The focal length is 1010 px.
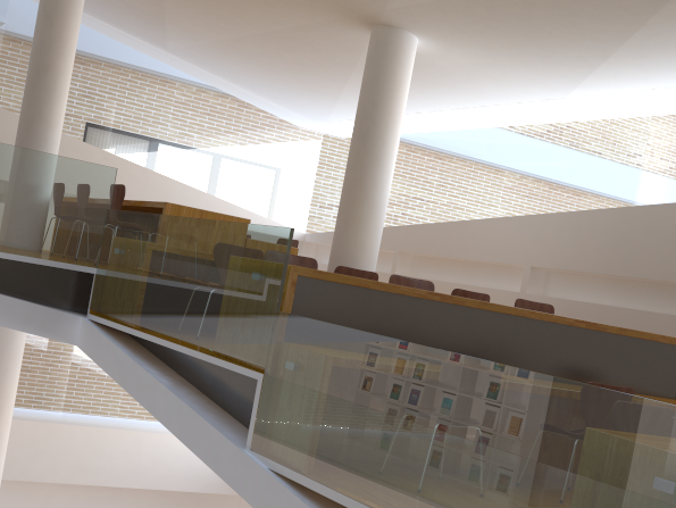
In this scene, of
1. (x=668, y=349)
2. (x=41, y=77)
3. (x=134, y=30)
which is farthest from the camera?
(x=134, y=30)

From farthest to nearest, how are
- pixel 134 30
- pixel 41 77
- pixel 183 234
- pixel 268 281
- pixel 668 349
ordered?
pixel 134 30
pixel 41 77
pixel 668 349
pixel 183 234
pixel 268 281

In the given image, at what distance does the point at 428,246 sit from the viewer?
1110 centimetres

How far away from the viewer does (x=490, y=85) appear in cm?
995

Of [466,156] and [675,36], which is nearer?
[675,36]

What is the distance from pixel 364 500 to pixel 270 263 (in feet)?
4.99

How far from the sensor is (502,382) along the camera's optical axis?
400 centimetres

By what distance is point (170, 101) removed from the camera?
41.5 ft

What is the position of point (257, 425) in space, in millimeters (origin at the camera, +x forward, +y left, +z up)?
(5353, 432, -921)

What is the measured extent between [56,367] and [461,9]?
6.79 meters

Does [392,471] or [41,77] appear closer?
[392,471]

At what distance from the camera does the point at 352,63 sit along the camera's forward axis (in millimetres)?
10461

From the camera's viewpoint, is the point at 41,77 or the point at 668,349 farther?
the point at 41,77

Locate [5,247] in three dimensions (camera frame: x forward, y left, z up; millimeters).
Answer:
(7116, 2395, 52)

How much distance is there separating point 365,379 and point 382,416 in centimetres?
22

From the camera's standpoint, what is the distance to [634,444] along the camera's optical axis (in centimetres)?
347

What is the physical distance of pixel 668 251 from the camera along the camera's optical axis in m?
8.35

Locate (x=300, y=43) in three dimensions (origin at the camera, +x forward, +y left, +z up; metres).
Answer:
(10.36, 0.39, 2.13)

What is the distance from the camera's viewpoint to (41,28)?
9792mm

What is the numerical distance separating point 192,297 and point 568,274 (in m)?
4.54

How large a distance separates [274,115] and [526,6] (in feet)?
20.2

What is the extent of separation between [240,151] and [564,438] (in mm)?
9908

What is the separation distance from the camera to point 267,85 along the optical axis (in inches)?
493
